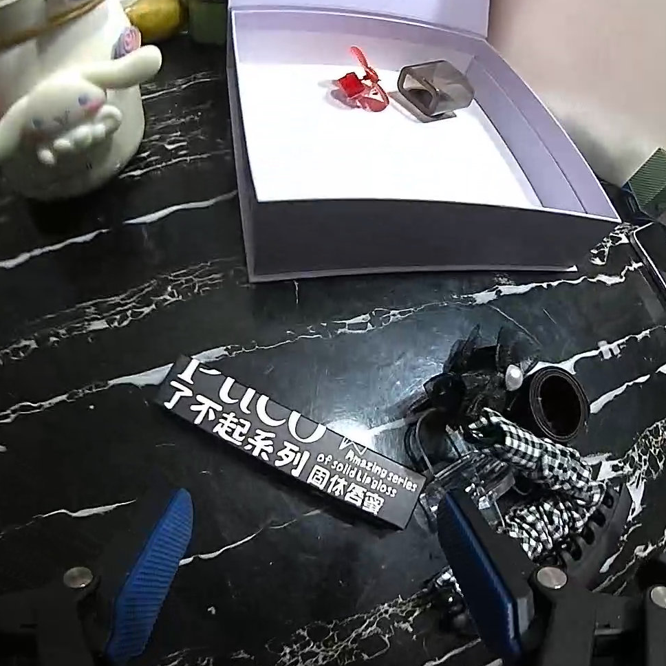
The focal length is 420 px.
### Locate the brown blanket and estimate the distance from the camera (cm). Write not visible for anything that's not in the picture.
not visible

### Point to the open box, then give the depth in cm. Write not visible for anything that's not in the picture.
(423, 239), 20.1 cm

